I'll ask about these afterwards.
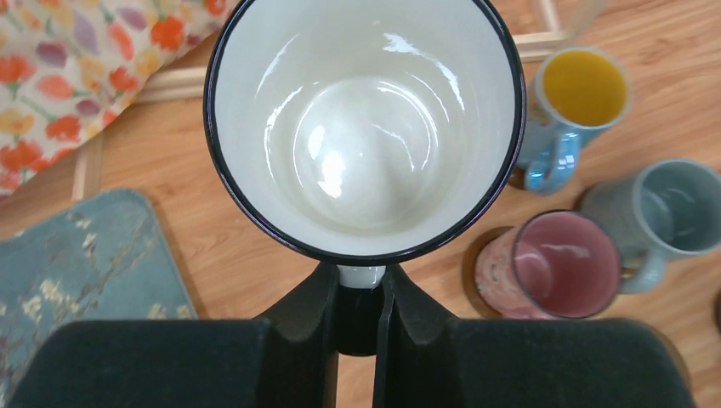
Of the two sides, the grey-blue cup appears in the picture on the right.
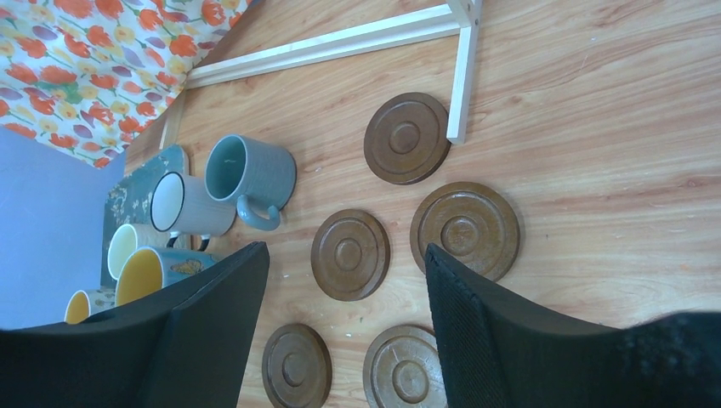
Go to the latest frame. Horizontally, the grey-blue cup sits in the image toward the left.
